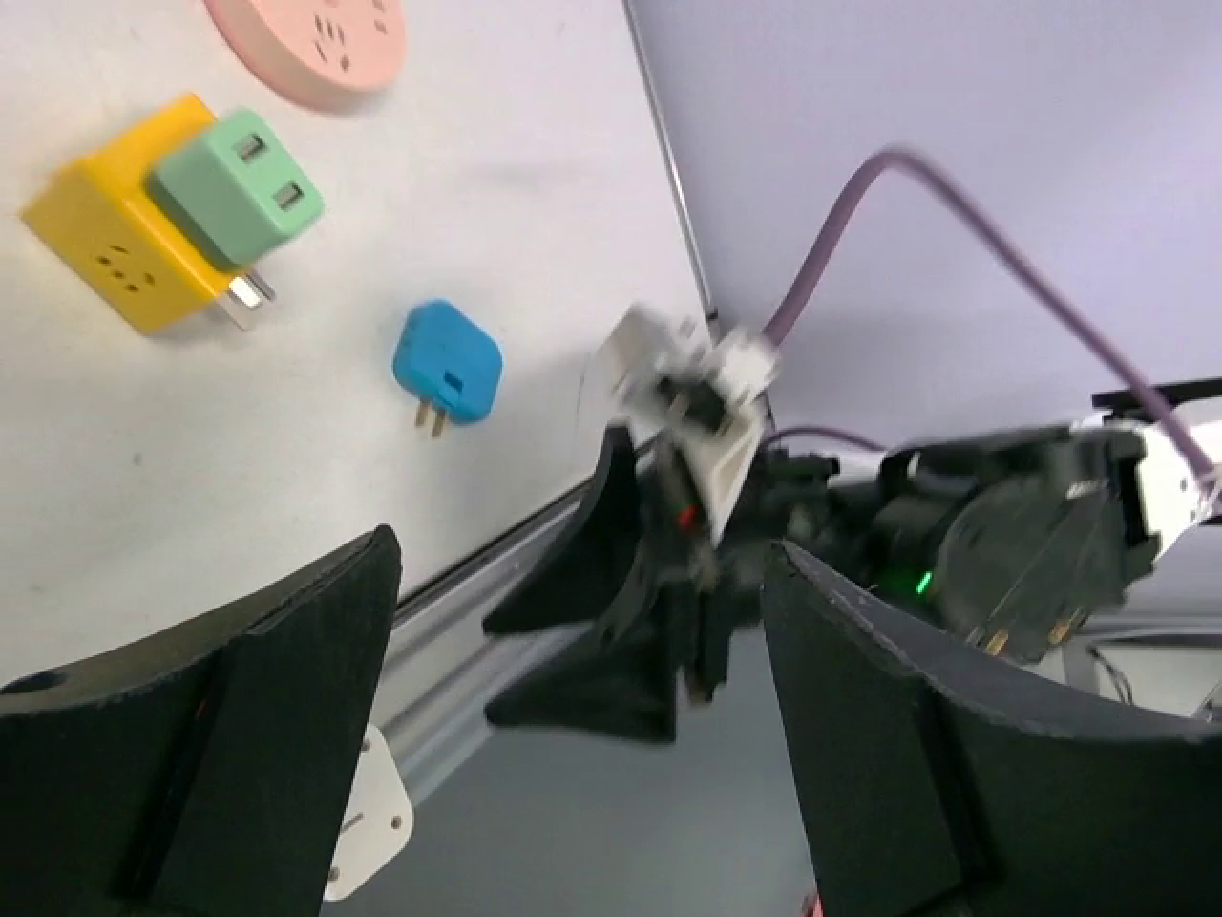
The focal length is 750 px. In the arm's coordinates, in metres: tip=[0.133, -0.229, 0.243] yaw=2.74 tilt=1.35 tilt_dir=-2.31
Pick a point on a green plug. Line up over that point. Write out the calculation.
Green plug: pixel (231, 186)
Going straight down, the gripper lands at: (76, 604)
Gap right in the picture ≈ -0.020 m, after correcting for the viewing angle (in raw pixels, the point is right of the landing spot)
Gap up in the picture ≈ 0.127 m
Picture right, in the arm's axes = (cos(yaw), sin(yaw)) = (cos(2.74), sin(2.74)) = (-0.920, 0.391)
Picture up, in the arm's axes = (-sin(yaw), cos(yaw)) = (-0.391, -0.920)
Move = gap right × picture right + gap up × picture up = -0.020 × (-0.920, 0.391) + 0.127 × (-0.391, -0.920) = (-0.031, -0.125) m
Target = tip + move = (0.133, -0.229) + (-0.031, -0.125) = (0.102, -0.354) m
Length of the move = √((-0.031)² + (-0.125)²) = 0.129 m
Lined up before moving (within 0.02 m)? 0.129 ≥ 0.02, so no
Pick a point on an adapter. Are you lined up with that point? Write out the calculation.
Adapter: pixel (447, 363)
Going straight down, the gripper lands at: (76, 604)
Gap right in the picture ≈ 0.151 m
Gap up in the picture ≈ 0.148 m
Picture right, in the arm's axes = (cos(yaw), sin(yaw)) = (cos(2.74), sin(2.74)) = (-0.920, 0.391)
Picture up, in the arm's axes = (-sin(yaw), cos(yaw)) = (-0.391, -0.920)
Move = gap right × picture right + gap up × picture up = 0.151 × (-0.920, 0.391) + 0.148 × (-0.391, -0.920) = (-0.197, -0.077) m
Target = tip + move = (0.133, -0.229) + (-0.197, -0.077) = (-0.064, -0.306) m
Length of the move = √((-0.197)² + (-0.077)²) = 0.212 m
Lined up (within 0.02 m)? 0.212 ≥ 0.02, so no
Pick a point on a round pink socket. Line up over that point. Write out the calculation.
Round pink socket: pixel (329, 56)
Going straight down, the gripper lands at: (76, 604)
Gap right in the picture ≈ 0.044 m
Gap up in the picture ≈ 0.268 m
Picture right, in the arm's axes = (cos(yaw), sin(yaw)) = (cos(2.74), sin(2.74)) = (-0.920, 0.391)
Picture up, in the arm's axes = (-sin(yaw), cos(yaw)) = (-0.391, -0.920)
Move = gap right × picture right + gap up × picture up = 0.044 × (-0.920, 0.391) + 0.268 × (-0.391, -0.920) = (-0.145, -0.229) m
Target = tip + move = (0.133, -0.229) + (-0.145, -0.229) = (-0.012, -0.458) m
Length of the move = √((-0.145)² + (-0.229)²) = 0.271 m
Lined up before moving (within 0.02 m)? 0.271 ≥ 0.02, so no
